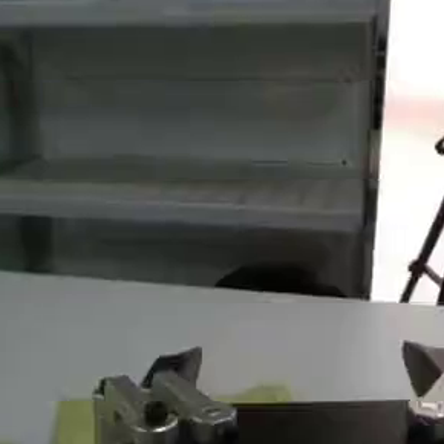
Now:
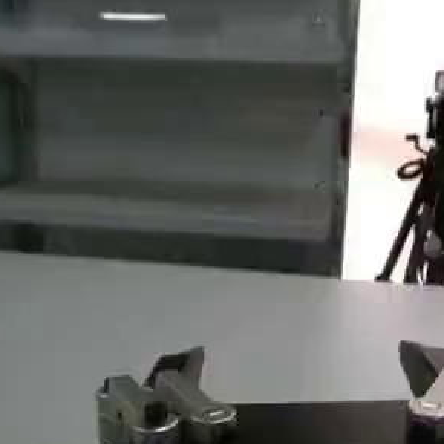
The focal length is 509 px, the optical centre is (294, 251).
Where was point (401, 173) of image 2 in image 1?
[440, 147]
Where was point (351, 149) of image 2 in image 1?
[383, 121]
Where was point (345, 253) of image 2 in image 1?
[376, 240]
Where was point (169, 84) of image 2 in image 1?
[177, 54]
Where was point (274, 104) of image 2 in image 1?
[295, 72]
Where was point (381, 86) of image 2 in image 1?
[417, 47]
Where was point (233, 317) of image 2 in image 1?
[242, 370]
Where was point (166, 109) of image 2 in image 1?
[175, 82]
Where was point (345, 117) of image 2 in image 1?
[377, 84]
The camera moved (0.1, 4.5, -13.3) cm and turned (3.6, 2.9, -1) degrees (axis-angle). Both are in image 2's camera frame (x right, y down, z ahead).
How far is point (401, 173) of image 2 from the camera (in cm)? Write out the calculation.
Match in image 1: (440, 147)
Lens distortion: small
With the camera's turn undone = (440, 147) rotated by (-3.6, -2.9, 1) degrees = (413, 183)
Parallax in x = 413 − 401 = 12 px
Pixels from centre = 413 − 294 = 119 px
Depth = (focal length × move right − pixels from centre × move ahead) ÷ parallax = (509 × 0.1 − 119 × (-13.3)) ÷ 12 = (50.9 − (-1582.7)) ÷ 12 = 1633.6 ÷ 12 = 136.1 cm
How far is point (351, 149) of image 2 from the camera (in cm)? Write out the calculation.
Match in image 1: (383, 121)
Lens distortion: small
With the camera's turn undone = (383, 121) rotated by (-3.6, -2.9, 1) degrees = (358, 157)
Parallax in y = 157 − 149 = 8 px, too small to triangulate
Depth ≈ 138.4 cm
